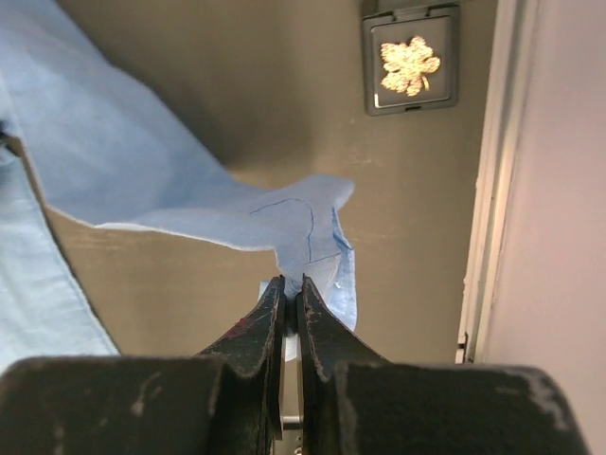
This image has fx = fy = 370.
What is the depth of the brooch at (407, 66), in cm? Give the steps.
True size ≈ 4.0 cm
Endpoints: (383, 66), (438, 66)
Apparent size = 438 − 383 = 55 px
Distance from the camera = focal length × true size / apparent size = 370 × 4.0 / 55 = 26.9 cm
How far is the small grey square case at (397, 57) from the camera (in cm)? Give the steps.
True size ≈ 7.1 cm
Endpoints: (363, 57), (458, 57)
Apparent size = 458 − 363 = 95 px
Distance from the camera = focal length × true size / apparent size = 370 × 7.1 / 95 = 27.7 cm
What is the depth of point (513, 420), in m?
0.03
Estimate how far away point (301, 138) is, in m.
0.30
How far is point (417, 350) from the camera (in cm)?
39.1
